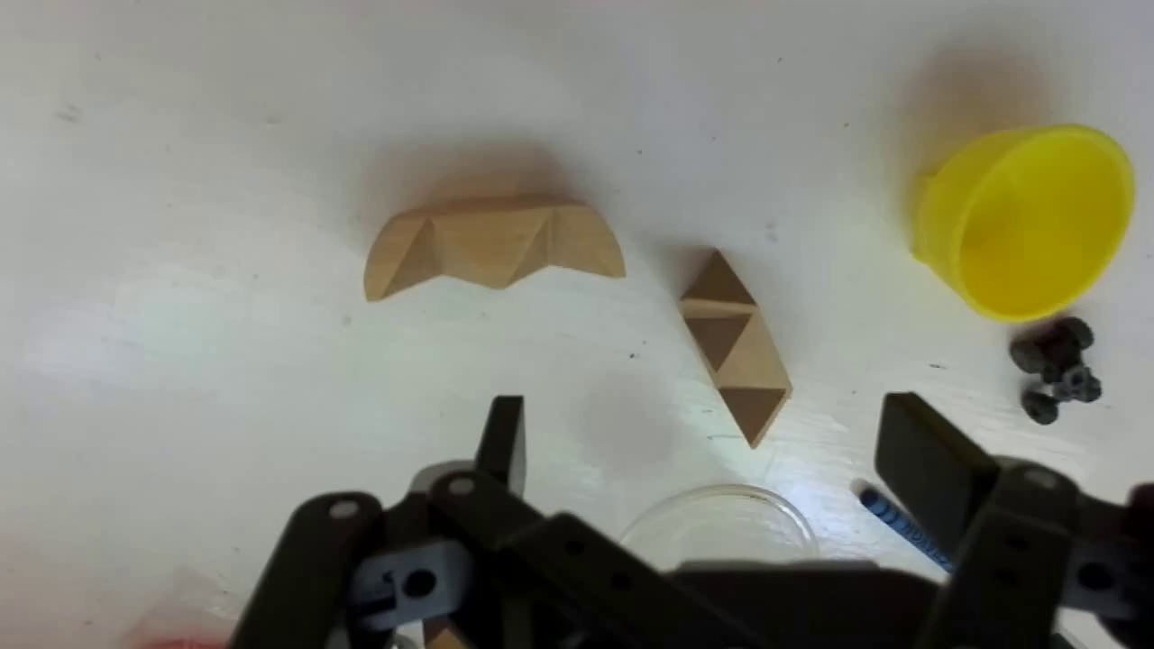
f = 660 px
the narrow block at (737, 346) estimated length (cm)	5.5
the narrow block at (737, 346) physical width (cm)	2.1
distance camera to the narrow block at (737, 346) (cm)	20.1
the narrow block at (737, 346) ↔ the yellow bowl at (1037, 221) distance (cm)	11.0
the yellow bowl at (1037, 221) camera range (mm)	216
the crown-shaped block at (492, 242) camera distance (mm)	180
